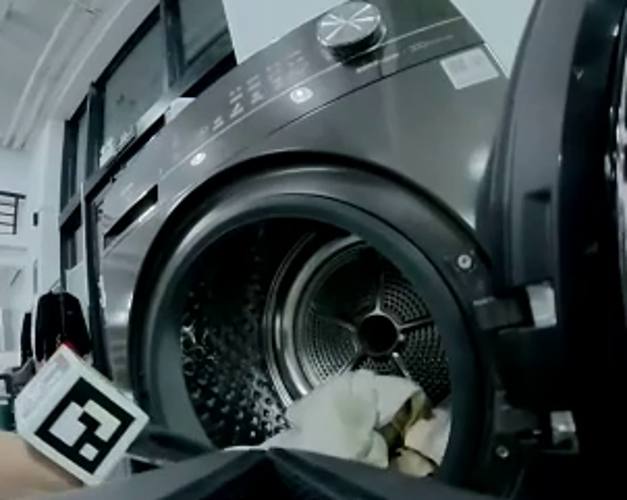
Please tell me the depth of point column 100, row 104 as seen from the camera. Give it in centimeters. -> I'd say 362.0 cm.
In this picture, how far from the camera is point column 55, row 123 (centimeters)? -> About 390.3 cm.
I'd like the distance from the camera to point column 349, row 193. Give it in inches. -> 11.1 in.
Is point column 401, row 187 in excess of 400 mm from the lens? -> No
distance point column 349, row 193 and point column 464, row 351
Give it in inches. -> Straight line: 6.3 in.
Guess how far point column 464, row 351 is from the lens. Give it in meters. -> Close to 0.219 m.
